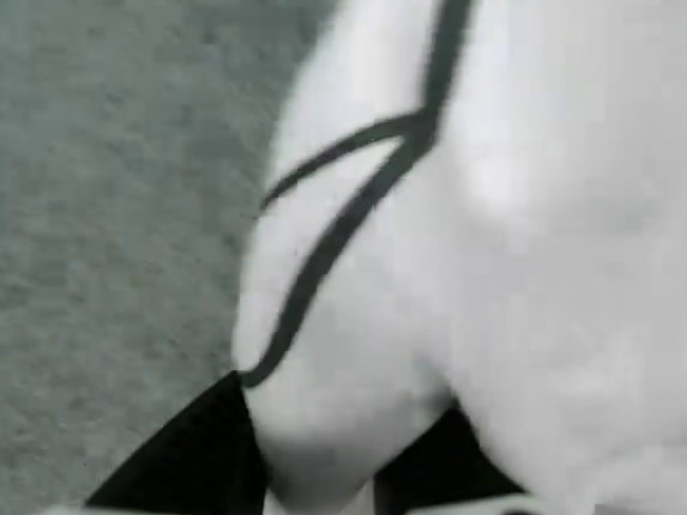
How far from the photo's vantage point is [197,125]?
13.2cm

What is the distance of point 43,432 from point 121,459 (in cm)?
2.5

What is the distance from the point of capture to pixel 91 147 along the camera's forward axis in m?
0.136

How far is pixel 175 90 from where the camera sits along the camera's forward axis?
0.129 metres

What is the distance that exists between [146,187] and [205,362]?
0.179 feet

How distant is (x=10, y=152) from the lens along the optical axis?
0.446ft

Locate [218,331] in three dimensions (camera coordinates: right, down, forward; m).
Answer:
(-0.036, 0.021, 0.157)

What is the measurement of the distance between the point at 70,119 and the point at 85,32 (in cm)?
2.1

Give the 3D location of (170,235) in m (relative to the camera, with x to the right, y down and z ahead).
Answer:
(-0.046, -0.006, 0.144)

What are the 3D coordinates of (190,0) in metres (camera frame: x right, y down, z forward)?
(-0.034, -0.057, 0.121)

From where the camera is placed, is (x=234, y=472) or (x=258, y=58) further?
(x=258, y=58)

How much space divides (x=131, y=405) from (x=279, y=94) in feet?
0.343

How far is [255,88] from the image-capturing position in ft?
0.422

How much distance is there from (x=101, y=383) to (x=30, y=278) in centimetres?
3.7

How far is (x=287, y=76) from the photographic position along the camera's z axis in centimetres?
12.8

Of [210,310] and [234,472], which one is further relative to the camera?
[210,310]

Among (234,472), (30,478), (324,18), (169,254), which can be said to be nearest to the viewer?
(234,472)

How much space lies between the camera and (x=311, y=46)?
125mm

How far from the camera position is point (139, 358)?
16.1cm

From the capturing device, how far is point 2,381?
6.34 inches

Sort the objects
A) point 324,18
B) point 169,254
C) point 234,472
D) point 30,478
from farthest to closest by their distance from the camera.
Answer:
1. point 30,478
2. point 169,254
3. point 324,18
4. point 234,472

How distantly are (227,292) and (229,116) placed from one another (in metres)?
0.049

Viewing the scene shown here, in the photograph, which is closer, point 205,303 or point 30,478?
point 205,303
